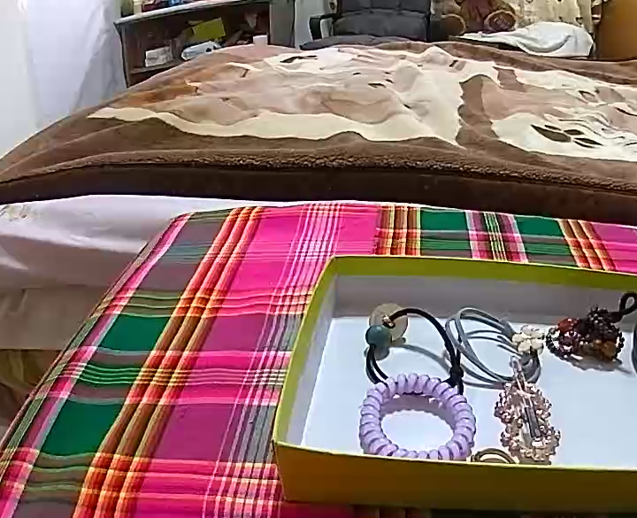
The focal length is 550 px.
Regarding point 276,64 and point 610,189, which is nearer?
point 610,189

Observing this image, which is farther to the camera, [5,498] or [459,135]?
[459,135]

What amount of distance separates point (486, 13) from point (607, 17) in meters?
0.58

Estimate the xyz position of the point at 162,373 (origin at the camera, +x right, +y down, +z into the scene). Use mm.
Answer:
(-87, 58, 288)

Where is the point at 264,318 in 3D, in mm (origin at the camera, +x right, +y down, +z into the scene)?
(-32, 35, 325)

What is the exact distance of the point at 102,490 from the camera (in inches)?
8.56

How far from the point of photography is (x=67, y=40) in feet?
6.17

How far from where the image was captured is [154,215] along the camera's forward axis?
58.1 centimetres

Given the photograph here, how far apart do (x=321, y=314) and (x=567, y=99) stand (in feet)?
3.68

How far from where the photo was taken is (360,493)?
195 millimetres

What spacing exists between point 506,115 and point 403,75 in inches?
13.01

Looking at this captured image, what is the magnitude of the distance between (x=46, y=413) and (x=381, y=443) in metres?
0.18

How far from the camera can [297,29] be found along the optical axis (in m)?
2.52

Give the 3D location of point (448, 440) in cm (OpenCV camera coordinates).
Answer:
(5.5, 7.7, 21.7)

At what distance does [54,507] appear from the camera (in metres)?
0.21

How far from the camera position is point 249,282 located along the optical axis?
36.4 cm

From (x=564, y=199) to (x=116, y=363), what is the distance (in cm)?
45.6

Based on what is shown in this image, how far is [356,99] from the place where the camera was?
1.01 meters

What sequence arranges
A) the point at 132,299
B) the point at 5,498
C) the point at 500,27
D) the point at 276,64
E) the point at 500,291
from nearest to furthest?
the point at 5,498
the point at 500,291
the point at 132,299
the point at 276,64
the point at 500,27

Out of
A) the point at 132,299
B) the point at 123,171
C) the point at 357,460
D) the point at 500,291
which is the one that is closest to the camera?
the point at 357,460

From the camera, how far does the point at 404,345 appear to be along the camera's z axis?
0.947ft

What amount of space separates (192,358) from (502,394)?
0.554ft

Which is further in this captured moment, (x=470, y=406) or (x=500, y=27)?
(x=500, y=27)
